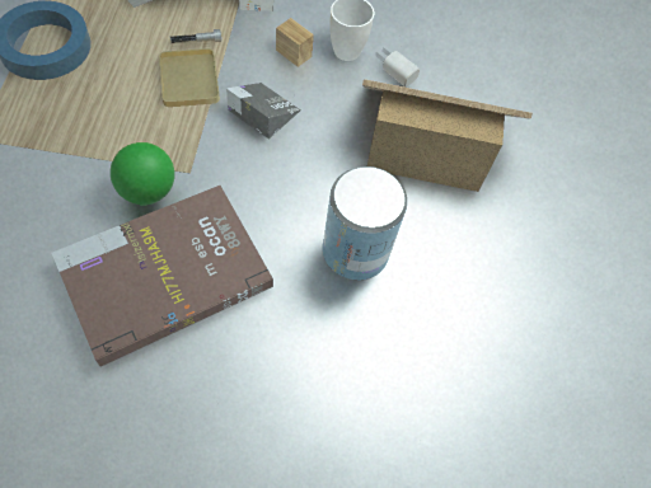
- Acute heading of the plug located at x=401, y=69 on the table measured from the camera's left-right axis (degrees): 46
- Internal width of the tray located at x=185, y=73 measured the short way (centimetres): 6.4
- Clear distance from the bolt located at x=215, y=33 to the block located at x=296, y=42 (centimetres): 6.9
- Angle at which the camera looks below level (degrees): 61
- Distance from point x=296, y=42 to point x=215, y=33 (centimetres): 11.0
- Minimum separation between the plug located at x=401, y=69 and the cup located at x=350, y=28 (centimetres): 1.6
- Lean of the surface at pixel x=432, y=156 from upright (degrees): 0
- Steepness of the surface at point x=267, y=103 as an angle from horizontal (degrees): 33
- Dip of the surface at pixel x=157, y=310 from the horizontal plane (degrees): 0
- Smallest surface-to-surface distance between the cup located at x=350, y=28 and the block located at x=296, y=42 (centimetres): 2.2
